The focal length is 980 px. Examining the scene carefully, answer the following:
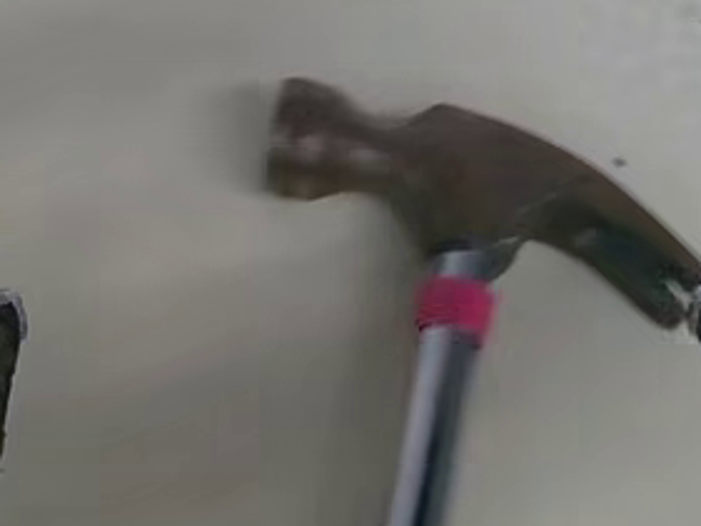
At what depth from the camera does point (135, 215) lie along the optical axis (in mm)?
161

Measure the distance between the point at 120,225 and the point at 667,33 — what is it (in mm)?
117

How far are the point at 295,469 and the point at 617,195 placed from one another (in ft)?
0.257

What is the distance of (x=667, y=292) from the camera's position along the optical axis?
0.169 m

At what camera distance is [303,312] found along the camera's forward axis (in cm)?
15.7

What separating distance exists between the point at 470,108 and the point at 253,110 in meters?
0.040

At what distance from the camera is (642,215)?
177 millimetres

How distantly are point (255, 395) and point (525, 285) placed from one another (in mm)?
50

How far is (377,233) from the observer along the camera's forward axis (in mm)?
167

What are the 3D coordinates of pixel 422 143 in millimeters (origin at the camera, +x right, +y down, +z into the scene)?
(12, -21, 173)

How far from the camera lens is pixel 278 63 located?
7.17 inches

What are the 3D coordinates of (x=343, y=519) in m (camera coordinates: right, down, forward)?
(-0.001, 0.037, 0.140)

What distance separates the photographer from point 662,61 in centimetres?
19.7

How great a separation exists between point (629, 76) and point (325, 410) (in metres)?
0.094

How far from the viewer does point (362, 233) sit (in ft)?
0.547

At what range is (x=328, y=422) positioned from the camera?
147 millimetres

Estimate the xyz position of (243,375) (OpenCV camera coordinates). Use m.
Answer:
(-0.017, 0.017, 0.149)
